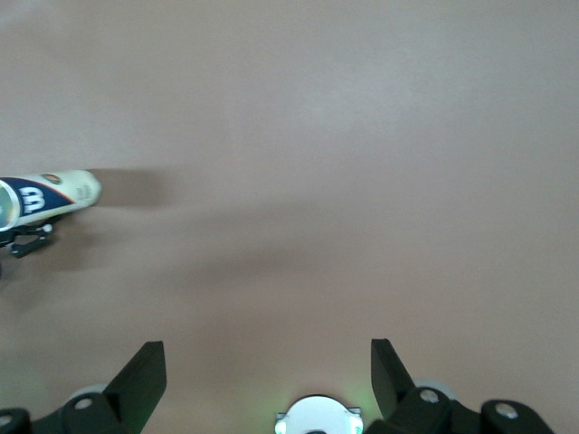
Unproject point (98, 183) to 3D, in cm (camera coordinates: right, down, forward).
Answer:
(-37.5, -6.7, 67.5)

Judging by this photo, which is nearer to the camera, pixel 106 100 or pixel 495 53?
pixel 495 53

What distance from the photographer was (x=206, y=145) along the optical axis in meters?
0.656

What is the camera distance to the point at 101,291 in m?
0.731

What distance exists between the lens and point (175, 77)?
63.3 centimetres

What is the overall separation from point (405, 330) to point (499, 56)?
21.06 inches

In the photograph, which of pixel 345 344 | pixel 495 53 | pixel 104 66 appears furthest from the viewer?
pixel 345 344

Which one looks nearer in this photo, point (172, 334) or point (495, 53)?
point (495, 53)

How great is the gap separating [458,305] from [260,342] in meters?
0.410

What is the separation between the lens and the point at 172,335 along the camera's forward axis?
29.31 inches

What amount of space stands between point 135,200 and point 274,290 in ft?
1.079

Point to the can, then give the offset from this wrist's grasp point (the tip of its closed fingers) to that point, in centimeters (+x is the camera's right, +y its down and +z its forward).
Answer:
(51, 196), offset (-36.8, -9.4, 38.3)

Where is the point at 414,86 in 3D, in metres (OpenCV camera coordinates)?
(0.217, -0.233, 0.614)

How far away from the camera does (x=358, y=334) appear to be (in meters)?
0.718

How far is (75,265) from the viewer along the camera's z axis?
0.722m

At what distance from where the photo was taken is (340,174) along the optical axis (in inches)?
25.75

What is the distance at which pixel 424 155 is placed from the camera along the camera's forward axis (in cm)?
63.7

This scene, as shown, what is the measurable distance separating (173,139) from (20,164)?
316 millimetres
